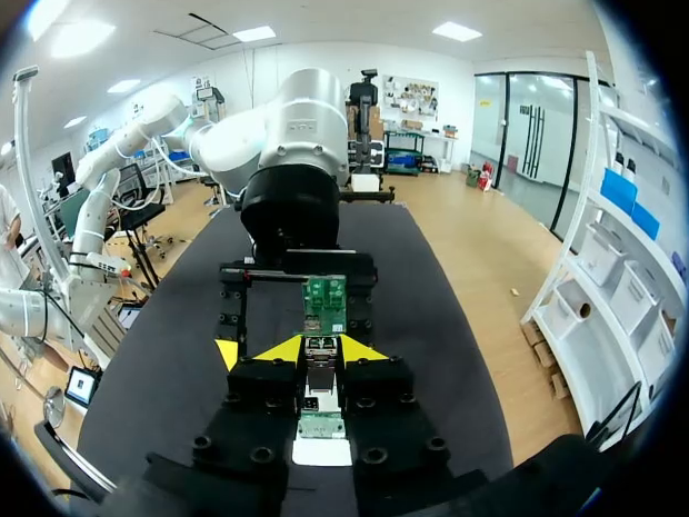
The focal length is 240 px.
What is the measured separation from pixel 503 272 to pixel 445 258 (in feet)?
1.832

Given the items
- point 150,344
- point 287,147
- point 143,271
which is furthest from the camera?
point 143,271

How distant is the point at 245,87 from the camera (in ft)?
9.217

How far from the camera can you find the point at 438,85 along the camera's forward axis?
3025 mm

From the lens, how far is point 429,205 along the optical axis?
263.9 cm

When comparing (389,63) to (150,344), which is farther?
(389,63)

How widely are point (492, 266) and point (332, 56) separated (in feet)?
11.995

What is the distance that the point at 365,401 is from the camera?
7.1cm

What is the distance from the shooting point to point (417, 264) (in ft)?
1.764

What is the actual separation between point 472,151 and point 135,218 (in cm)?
539.8

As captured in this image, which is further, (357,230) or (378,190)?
(378,190)

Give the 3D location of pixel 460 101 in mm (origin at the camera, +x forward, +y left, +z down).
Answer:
(3213, -2198, -2843)

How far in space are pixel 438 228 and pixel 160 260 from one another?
274.0 centimetres

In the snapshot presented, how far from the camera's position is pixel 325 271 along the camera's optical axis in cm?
18.6

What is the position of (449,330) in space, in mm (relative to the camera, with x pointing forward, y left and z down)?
(378, -190, 130)

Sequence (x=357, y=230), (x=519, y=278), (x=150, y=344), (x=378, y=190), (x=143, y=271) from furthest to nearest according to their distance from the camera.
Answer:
1. (x=378, y=190)
2. (x=519, y=278)
3. (x=143, y=271)
4. (x=357, y=230)
5. (x=150, y=344)

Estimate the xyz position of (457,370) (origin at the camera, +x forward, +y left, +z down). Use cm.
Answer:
(31.1, -18.1, 17.8)

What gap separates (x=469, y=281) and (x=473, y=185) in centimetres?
260.1

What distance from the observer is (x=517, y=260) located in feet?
5.822

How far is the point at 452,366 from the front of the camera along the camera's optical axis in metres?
0.318

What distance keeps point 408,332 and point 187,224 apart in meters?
2.808

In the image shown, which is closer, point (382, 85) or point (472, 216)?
point (472, 216)

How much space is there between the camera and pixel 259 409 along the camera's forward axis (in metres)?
0.065
